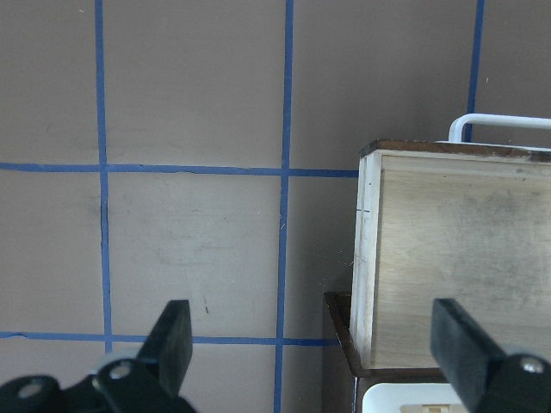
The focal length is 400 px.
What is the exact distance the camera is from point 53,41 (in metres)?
0.51

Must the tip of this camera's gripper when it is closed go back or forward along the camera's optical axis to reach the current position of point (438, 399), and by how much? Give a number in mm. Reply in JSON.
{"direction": "forward", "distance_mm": 161}

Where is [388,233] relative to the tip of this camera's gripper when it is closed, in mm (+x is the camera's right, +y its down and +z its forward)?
(101, -9, 267)

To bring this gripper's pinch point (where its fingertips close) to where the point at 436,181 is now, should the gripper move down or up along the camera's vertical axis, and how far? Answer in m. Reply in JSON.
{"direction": "up", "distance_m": 0.065}

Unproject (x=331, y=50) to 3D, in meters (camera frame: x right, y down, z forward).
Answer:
(0.063, -0.198, 0.513)

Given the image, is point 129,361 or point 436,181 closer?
point 129,361

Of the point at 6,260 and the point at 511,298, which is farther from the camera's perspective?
the point at 6,260

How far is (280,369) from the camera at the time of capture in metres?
0.57

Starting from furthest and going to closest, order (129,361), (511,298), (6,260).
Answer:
1. (6,260)
2. (511,298)
3. (129,361)

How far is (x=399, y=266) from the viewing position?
426mm

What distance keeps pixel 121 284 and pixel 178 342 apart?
46.3 centimetres

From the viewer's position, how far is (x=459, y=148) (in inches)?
14.29

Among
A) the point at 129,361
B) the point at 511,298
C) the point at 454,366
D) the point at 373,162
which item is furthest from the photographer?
the point at 511,298

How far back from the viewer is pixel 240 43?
1.677 feet

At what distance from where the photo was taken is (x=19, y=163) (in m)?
0.53

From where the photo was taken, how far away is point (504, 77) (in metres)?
0.52

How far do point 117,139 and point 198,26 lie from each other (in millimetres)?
179

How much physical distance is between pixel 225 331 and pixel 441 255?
0.31 meters

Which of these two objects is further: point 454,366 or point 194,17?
point 194,17

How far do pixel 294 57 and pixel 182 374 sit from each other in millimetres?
456

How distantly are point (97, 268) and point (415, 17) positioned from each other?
0.53 metres

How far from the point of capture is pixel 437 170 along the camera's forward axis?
42.7 cm

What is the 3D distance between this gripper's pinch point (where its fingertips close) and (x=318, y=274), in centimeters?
39.6

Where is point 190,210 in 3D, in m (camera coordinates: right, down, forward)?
(-0.122, 0.006, 0.537)

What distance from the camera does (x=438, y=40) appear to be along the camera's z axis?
0.51 metres

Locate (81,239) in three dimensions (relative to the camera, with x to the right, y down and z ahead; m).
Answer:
(-0.270, 0.046, 0.540)

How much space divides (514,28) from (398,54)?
0.500 ft
